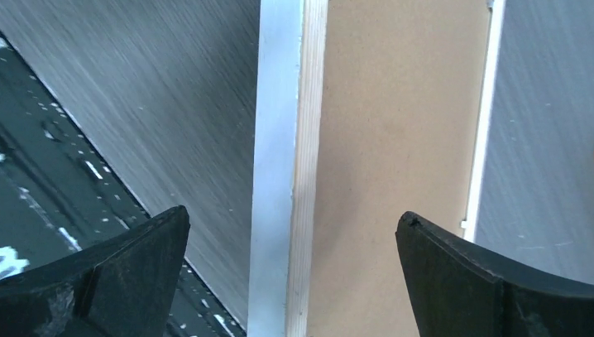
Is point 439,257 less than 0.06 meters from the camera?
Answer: nope
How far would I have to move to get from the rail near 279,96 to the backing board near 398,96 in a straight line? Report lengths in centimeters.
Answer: ~10.2 centimeters
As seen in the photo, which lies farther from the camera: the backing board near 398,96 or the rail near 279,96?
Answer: It would be the backing board.
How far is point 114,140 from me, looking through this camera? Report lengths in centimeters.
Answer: Around 29.1 centimeters.
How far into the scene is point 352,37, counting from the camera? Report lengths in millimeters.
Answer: 165 millimeters from the camera.
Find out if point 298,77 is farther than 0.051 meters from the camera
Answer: yep
